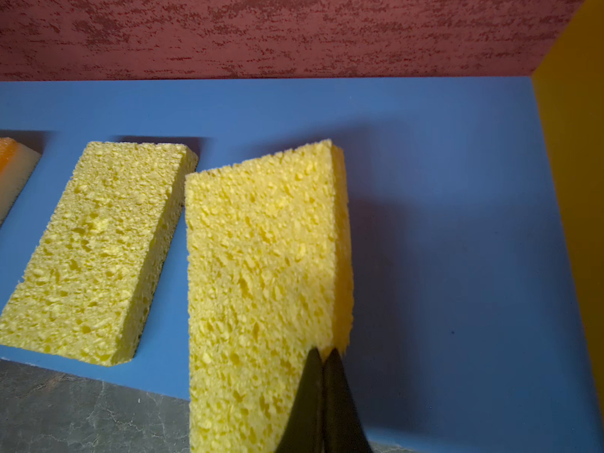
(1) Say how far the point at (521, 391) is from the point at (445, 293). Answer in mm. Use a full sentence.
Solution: The distance of the point at (521, 391) from the point at (445, 293) is about 46 mm.
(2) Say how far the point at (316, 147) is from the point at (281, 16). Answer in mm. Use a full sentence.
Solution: The distance of the point at (316, 147) from the point at (281, 16) is about 266 mm.
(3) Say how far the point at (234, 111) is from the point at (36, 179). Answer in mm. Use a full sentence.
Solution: The distance of the point at (234, 111) from the point at (36, 179) is about 155 mm.
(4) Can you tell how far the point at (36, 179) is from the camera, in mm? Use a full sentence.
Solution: The point at (36, 179) is at a depth of 202 mm.
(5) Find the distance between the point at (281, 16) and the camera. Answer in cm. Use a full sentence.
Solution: Seen from the camera, the point at (281, 16) lies at a depth of 27.7 cm.
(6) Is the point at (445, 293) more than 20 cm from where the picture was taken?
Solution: no
